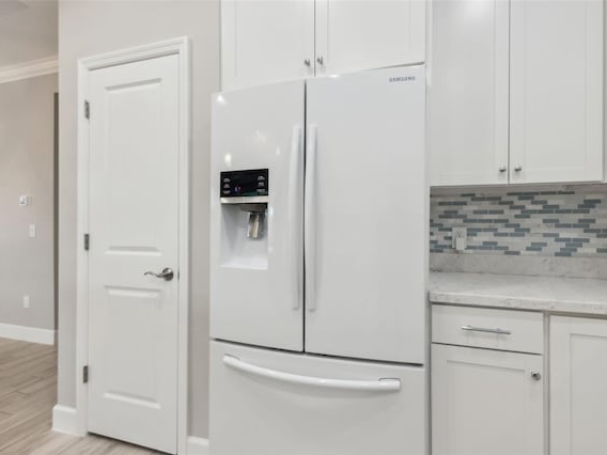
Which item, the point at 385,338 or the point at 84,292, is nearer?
the point at 385,338

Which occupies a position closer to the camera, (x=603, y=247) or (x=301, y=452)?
(x=301, y=452)

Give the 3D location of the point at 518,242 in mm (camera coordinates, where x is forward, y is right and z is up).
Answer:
(1964, 1168, -84)

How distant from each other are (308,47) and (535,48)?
1.07m

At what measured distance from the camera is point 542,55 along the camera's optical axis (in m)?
1.68

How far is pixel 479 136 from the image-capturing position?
1.79 m

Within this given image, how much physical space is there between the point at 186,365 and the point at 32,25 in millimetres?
2924

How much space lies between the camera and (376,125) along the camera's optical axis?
1.36m

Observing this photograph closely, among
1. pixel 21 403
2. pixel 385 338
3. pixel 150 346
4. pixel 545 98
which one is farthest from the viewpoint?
pixel 21 403

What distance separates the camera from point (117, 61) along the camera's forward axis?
209 cm

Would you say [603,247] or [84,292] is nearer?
[603,247]

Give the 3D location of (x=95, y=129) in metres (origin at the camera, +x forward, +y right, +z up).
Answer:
(2.15, -1.21, 0.57)

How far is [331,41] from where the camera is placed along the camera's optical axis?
1.57m

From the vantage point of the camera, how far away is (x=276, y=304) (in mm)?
1477

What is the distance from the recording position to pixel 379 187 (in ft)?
4.46

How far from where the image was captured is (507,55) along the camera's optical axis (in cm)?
174

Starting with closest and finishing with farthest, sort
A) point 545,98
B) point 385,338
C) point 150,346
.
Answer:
point 385,338 < point 545,98 < point 150,346

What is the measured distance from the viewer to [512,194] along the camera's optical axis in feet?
6.47

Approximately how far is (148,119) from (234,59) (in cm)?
62

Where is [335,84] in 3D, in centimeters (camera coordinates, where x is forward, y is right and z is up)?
(142, 12, 55)

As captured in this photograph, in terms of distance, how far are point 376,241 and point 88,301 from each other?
1.77 meters

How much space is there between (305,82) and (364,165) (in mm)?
416

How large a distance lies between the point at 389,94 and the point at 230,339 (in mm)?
1184
